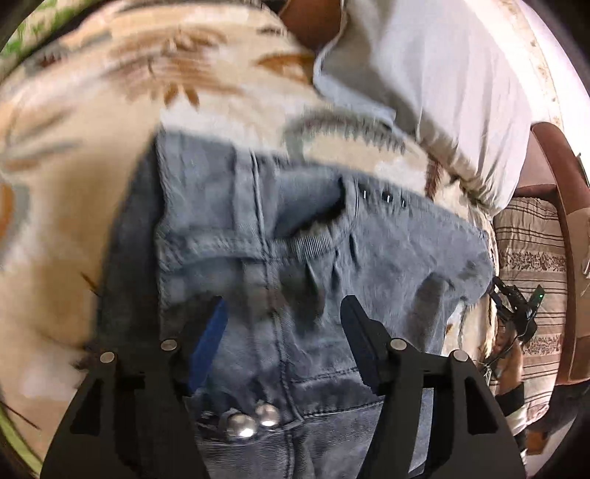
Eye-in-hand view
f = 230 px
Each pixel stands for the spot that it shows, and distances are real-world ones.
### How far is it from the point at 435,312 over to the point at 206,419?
around 221 mm

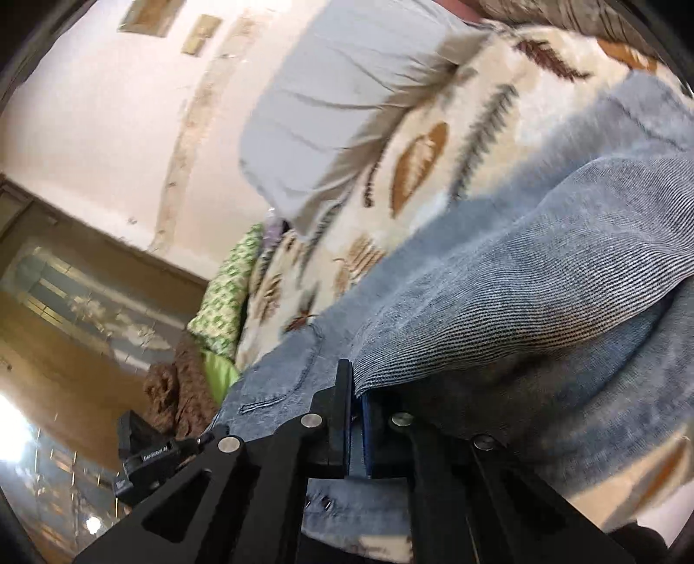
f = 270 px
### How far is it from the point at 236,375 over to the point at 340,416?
around 638 mm

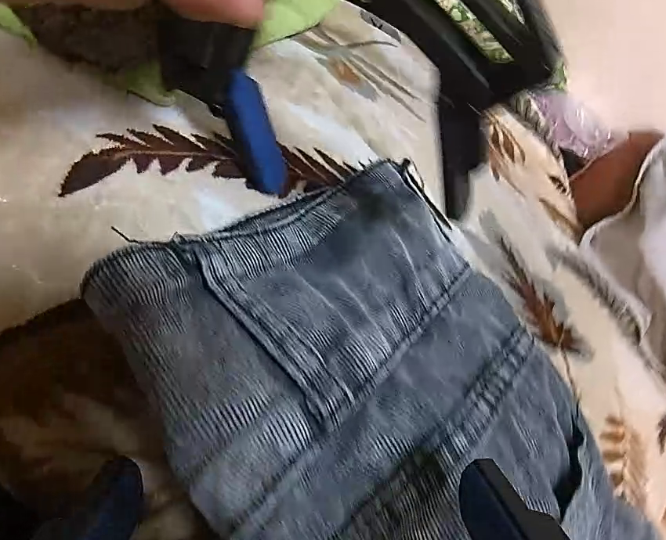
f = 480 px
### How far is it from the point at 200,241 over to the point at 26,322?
around 63 mm

